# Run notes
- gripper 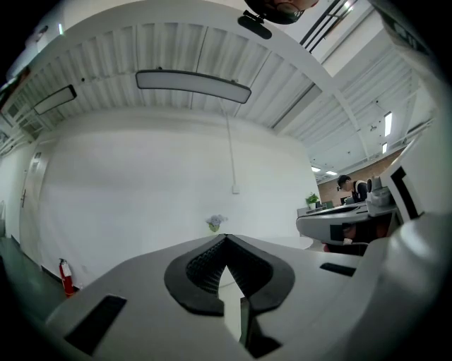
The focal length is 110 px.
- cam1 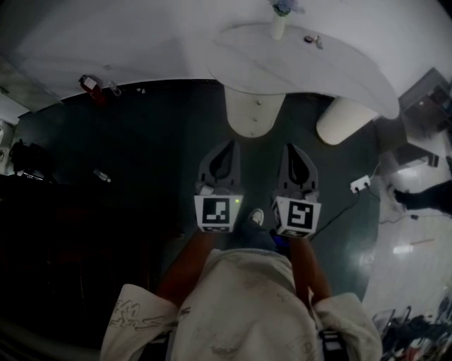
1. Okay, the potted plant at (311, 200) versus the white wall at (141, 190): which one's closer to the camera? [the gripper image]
the white wall
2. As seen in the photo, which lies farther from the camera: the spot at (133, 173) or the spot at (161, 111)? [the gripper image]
the spot at (161, 111)
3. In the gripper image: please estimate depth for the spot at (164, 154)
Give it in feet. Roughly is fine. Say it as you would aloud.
four feet
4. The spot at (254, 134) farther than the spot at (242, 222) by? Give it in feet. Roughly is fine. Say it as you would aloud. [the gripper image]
two feet
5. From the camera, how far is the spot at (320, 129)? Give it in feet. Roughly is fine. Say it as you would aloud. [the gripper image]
six feet
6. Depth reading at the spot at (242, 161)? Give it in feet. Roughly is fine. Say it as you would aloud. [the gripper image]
five feet
